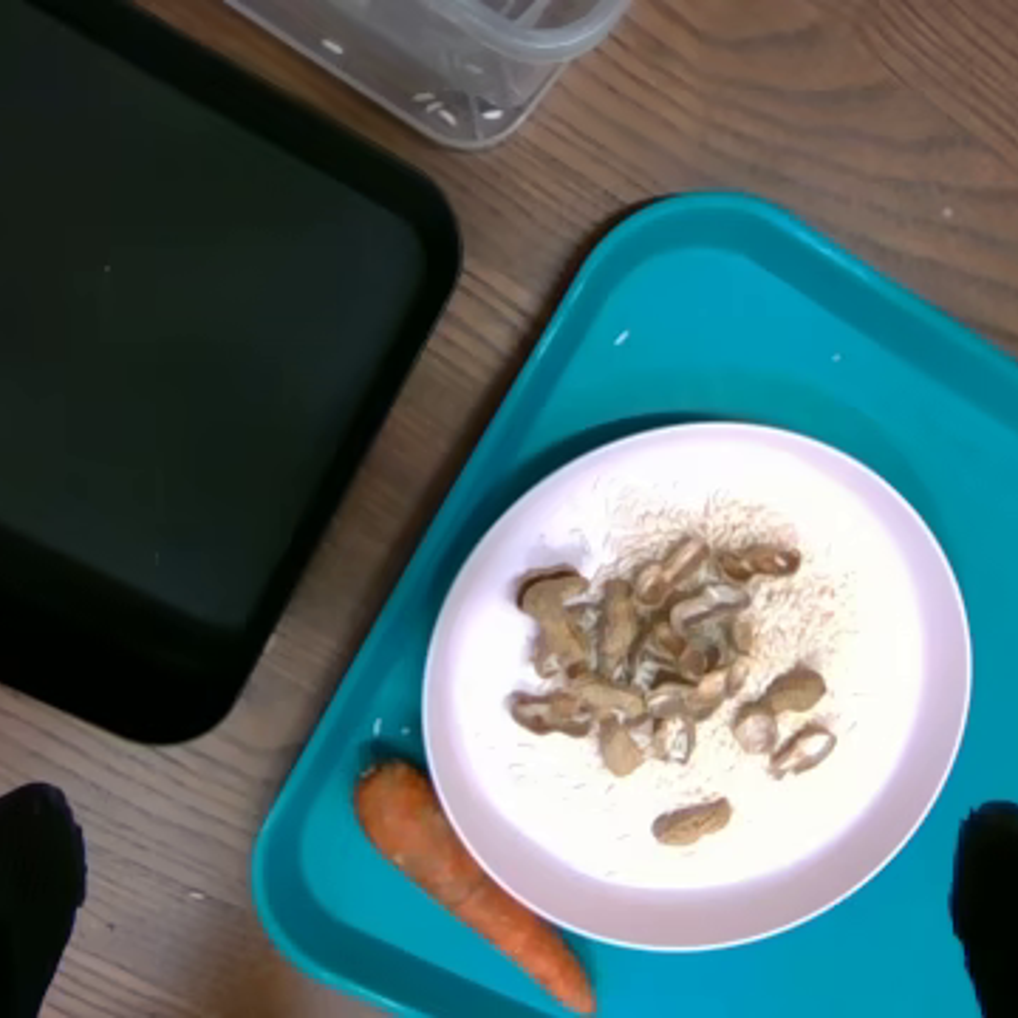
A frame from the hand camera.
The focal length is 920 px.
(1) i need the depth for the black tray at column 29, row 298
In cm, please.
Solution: Maybe 28.2 cm.
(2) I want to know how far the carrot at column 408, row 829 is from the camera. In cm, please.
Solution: Its depth is about 29.6 cm.
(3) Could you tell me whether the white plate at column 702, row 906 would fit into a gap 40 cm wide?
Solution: Yep.
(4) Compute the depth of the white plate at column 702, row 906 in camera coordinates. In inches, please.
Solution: Maybe 13.0 in.
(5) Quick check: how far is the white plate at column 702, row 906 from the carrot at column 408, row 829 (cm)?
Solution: Best guess: 11.5 cm.
